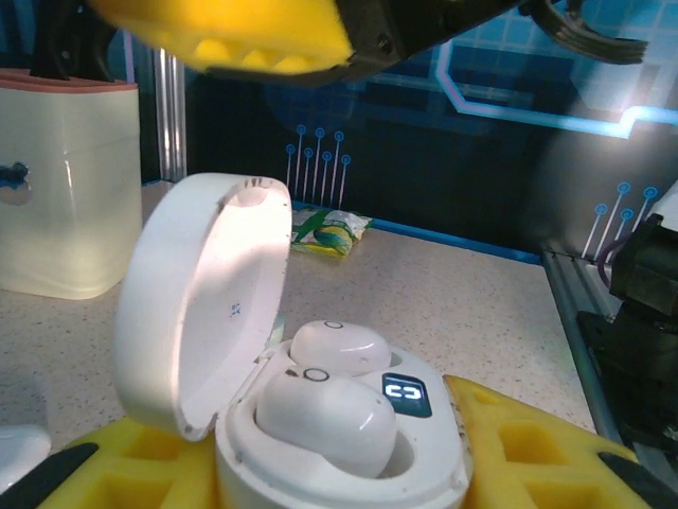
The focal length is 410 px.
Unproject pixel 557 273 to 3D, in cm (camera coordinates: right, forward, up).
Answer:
(32.6, 61.1, -2.9)

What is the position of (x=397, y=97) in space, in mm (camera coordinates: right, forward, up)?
(97, 681, 259)

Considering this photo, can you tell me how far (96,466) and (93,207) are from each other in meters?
0.39

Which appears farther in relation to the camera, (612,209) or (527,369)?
(612,209)

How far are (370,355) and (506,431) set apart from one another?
0.03 m

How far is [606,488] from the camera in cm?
5.2

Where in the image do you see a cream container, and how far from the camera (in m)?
(64, 191), 0.360 m

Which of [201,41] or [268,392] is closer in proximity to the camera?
[268,392]

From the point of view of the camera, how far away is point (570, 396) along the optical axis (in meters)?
0.36

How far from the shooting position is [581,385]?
380 millimetres

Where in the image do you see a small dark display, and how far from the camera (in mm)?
(406, 393), 70 mm

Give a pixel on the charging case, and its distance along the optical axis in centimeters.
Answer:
[350, 483], 5.0 centimeters

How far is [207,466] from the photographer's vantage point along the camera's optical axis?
0.06 metres

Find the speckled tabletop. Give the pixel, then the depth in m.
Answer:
(466, 308), 0.488 m

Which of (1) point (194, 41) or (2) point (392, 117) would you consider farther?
(2) point (392, 117)

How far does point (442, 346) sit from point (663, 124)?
483mm

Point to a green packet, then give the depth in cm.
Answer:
(329, 229), 58.0 cm

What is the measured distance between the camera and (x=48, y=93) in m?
0.32

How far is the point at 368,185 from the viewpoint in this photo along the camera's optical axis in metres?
0.75

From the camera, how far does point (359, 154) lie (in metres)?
0.74

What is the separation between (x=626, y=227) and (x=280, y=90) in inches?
24.40

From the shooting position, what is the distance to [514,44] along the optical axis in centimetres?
60.3
